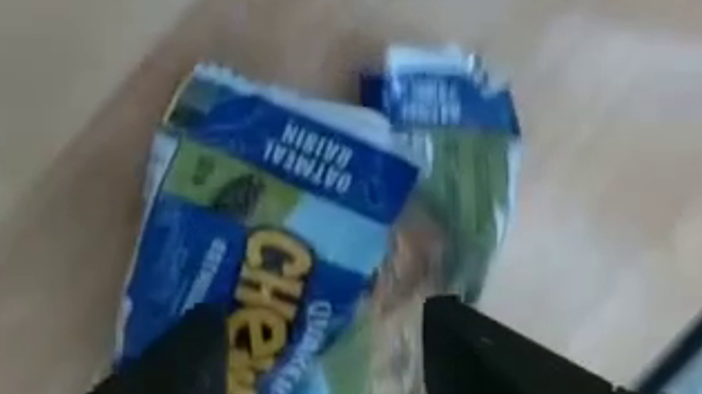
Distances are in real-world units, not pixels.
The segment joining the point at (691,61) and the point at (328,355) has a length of 114 mm.
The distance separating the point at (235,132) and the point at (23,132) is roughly 33 mm.
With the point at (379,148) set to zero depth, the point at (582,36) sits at 38 mm.
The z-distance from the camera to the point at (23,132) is 105 mm.
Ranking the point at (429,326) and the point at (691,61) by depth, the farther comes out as the point at (691,61).
